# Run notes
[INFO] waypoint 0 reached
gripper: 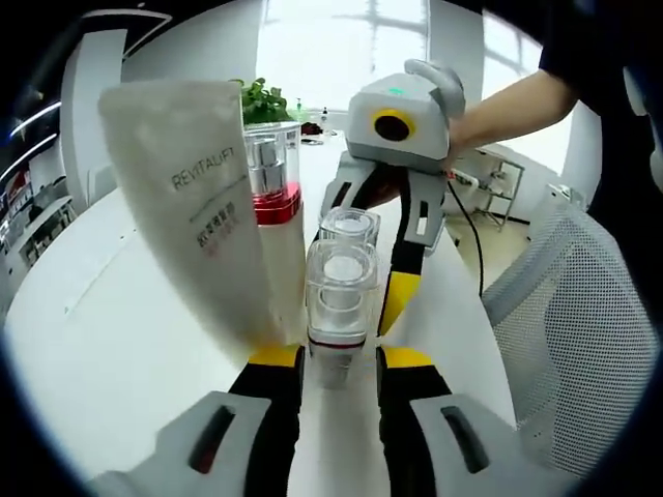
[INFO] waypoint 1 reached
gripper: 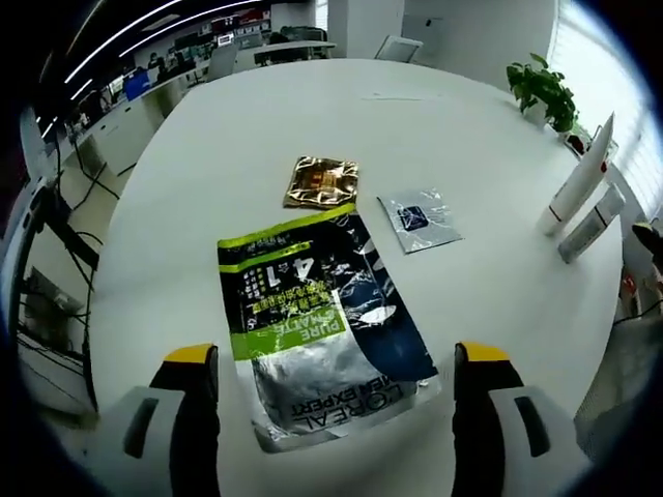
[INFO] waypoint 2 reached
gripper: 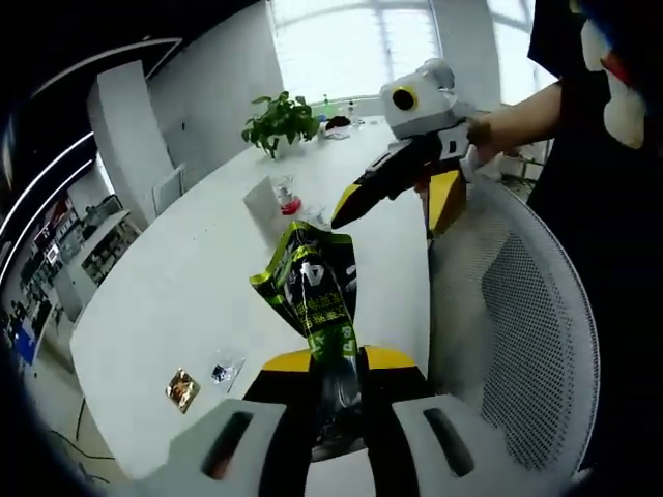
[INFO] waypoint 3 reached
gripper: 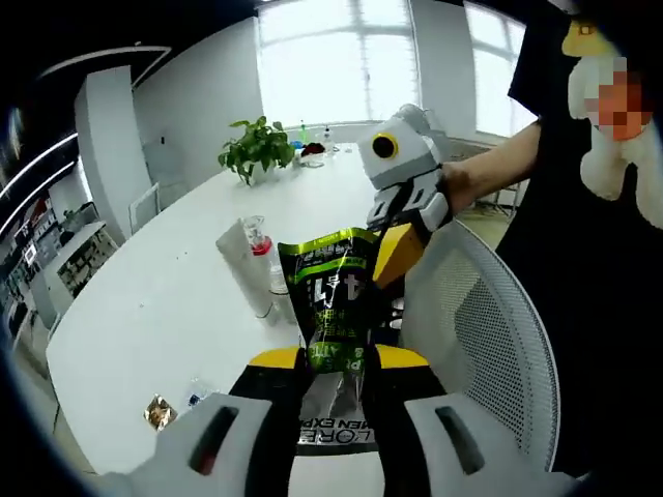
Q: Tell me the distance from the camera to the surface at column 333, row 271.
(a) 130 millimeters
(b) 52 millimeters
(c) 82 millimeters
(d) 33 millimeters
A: a
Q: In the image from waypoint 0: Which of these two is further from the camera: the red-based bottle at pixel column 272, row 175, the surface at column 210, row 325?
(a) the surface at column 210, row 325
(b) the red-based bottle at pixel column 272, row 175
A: b
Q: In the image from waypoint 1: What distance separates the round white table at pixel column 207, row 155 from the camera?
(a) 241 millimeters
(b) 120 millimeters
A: a
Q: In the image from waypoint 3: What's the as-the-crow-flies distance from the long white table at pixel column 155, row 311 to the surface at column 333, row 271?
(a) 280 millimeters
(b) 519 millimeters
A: b
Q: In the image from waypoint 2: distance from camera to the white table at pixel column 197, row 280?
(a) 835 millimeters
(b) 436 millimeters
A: b
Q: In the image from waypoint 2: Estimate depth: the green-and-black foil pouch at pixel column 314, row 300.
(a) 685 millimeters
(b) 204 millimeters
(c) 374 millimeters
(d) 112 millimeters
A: d
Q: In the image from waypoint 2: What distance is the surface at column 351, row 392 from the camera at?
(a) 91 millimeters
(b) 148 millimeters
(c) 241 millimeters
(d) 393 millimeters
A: a
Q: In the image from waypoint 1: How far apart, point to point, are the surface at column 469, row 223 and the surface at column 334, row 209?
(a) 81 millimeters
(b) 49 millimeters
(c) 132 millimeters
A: c
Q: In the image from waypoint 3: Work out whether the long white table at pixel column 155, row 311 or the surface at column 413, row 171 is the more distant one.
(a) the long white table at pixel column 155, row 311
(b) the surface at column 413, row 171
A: a
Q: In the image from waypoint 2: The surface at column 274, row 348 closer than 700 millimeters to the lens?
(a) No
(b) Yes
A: b
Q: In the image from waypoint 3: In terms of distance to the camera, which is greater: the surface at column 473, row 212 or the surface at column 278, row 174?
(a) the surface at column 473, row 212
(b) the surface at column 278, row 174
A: a
